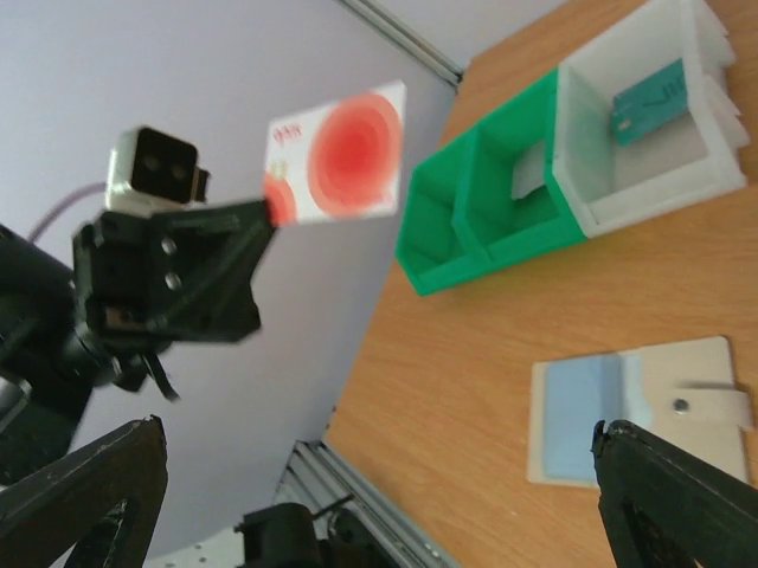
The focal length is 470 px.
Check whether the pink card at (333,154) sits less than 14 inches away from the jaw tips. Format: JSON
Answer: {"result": true}
